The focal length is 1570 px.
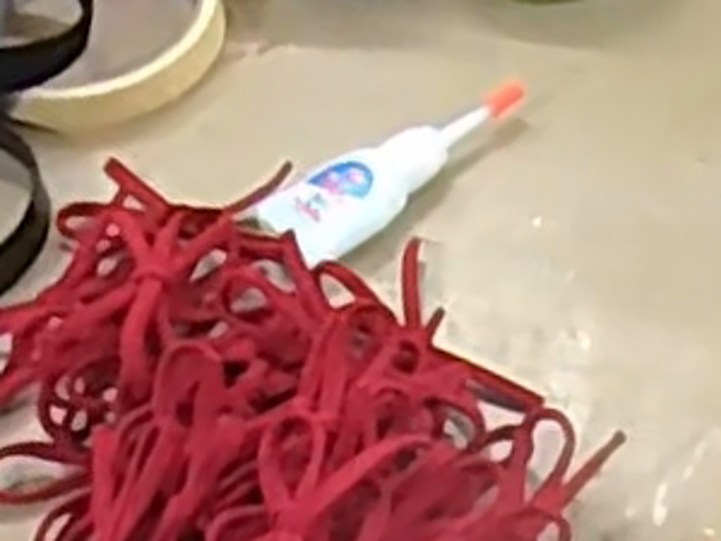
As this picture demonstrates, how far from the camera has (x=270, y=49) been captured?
1.727 feet

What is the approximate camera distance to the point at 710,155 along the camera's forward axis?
475mm

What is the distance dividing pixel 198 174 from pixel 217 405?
0.118 metres

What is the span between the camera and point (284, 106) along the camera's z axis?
0.514m

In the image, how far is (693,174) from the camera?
1.547ft

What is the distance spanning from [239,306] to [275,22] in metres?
0.130

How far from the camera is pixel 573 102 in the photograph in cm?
49.9

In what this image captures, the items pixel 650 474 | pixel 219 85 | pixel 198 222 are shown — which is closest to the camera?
pixel 650 474

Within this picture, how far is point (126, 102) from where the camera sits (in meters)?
0.518

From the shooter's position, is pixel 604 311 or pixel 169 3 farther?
pixel 169 3

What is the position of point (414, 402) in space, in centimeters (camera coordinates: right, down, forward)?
(1.3, 3.3, 39.0)

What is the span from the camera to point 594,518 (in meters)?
0.404

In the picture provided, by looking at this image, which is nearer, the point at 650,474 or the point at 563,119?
the point at 650,474

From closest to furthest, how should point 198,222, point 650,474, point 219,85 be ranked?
point 650,474
point 198,222
point 219,85

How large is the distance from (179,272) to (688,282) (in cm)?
14.3

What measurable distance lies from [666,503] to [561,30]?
0.605 ft

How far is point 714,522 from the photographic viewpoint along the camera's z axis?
1.300 ft

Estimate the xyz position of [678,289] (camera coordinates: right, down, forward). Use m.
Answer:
(0.091, 0.005, 0.444)

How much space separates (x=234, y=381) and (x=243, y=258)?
0.179 feet

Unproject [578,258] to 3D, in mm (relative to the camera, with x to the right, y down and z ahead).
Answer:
(64, -4, 458)

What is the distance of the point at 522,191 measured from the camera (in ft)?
1.563

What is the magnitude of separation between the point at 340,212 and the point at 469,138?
0.161 feet

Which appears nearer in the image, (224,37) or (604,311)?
(604,311)
